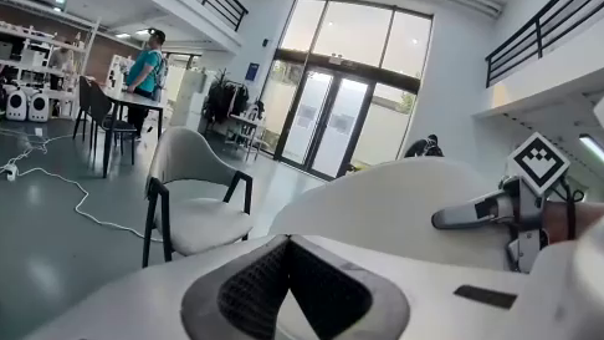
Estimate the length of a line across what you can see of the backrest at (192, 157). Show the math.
Actual span: about 25.2 cm
Endpoints: (192, 179), (193, 131)
Apparent span = sqrt((193 - 192)^2 + (179 - 131)^2) = 48 px
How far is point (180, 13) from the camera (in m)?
2.963
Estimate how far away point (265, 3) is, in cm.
447.7
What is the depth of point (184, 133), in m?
0.898
